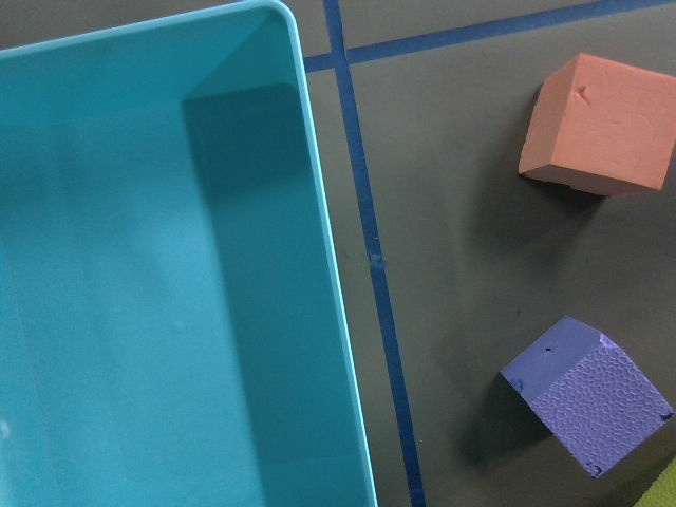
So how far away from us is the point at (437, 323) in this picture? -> 13.2 in.
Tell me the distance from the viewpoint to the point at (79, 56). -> 9.4 in.
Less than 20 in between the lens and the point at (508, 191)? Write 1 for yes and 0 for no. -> 1
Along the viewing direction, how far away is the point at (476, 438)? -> 13.4 in.
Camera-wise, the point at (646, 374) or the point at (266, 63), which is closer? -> The point at (266, 63).
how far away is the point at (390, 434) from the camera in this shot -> 13.5 in.
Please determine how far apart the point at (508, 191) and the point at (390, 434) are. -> 7.3 in.
